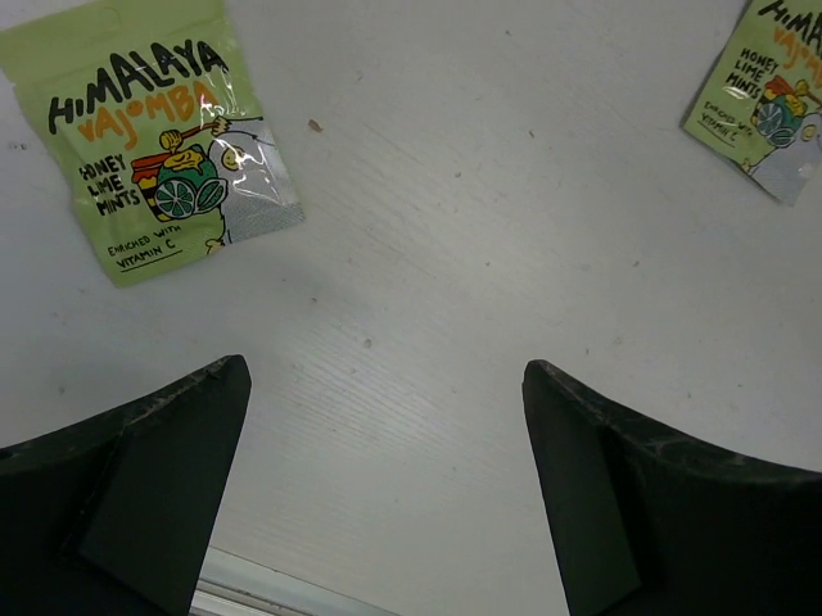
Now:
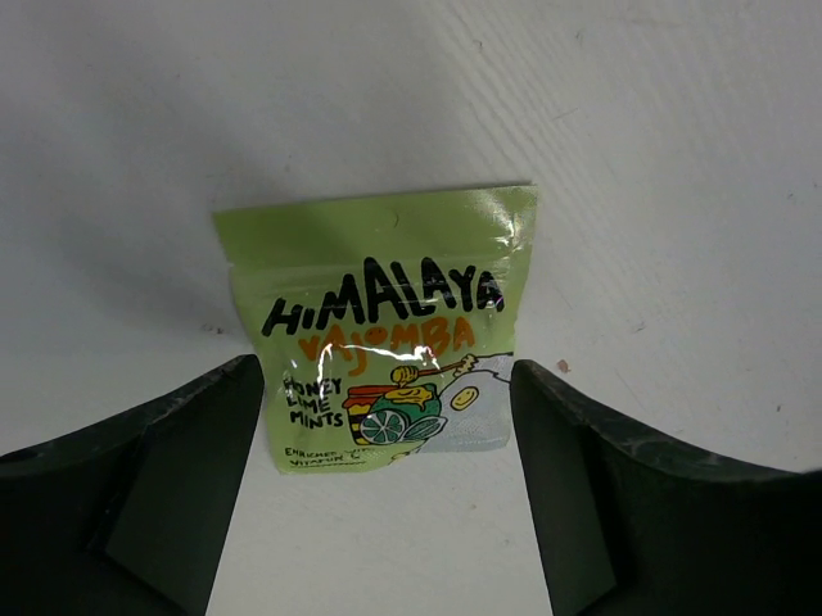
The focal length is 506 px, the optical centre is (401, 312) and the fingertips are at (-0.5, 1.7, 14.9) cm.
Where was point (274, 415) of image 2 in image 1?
[86, 214]
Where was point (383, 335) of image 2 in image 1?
[140, 107]
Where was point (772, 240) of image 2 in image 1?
out of view
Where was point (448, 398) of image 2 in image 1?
[217, 157]
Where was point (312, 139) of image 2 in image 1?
out of view
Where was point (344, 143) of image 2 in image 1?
out of view
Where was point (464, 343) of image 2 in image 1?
[208, 103]
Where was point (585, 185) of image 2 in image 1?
out of view
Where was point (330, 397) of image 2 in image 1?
[119, 174]
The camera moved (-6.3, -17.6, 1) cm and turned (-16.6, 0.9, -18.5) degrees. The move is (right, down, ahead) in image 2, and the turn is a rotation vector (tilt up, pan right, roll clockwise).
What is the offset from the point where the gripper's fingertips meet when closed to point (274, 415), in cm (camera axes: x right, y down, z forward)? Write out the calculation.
In image 1: (86, 214)
Lens distortion: small
Without the rotation = (86, 214) rotated by (16.6, -0.9, 18.5) degrees = (110, -69)
Disparity in y = -69 - 415 = -484 px
Pixels from centre = -69 - 312 = -381 px
Depth = (focal length * move down - pixels from centre * move ahead) / disparity = (506 * (-17.6) - (-381) * 1) / (-484) = (-8905.6 - (-381)) / (-484) = -8524.6 / (-484) = 17.6 cm
Right of the camera = (x - centre x) * depth / focal length = (274 - 401) * 17.6 / 506 = -4.4 cm
Down from the camera = (y - centre y) * depth / focal length = (415 - 312) * 17.6 / 506 = 3.6 cm
Offset = (right, down, depth) - fingertips = (-4.4, 3.6, 17.6) - (-0.5, 1.7, 14.9) = (-3.9, 1.9, 2.7) cm
Is that point where the fingertips would close? no
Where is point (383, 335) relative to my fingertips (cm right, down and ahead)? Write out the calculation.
In image 1: (140, 107)
Lens distortion: small
Without the rotation = (140, 107) rotated by (16.6, -0.9, 18.5) degrees = (195, -192)
Disparity in y = -192 - 335 = -527 px
Pixels from centre = -192 - 312 = -504 px
Depth = (focal length * move down - pixels from centre * move ahead) / disparity = (506 * (-17.6) - (-504) * 1) / (-527) = (-8905.6 - (-504)) / (-527) = -8401.6 / (-527) = 15.9 cm
Right of the camera = (x - centre x) * depth / focal length = (383 - 401) * 15.9 / 506 = -0.6 cm
Down from the camera = (y - centre y) * depth / focal length = (335 - 312) * 15.9 / 506 = 0.7 cm
Offset = (right, down, depth) - fingertips = (-0.6, 0.7, 15.9) - (-0.5, 1.7, 14.9) = (-0.1, -1.0, 1.0) cm
Is that point where the fingertips would close? maybe
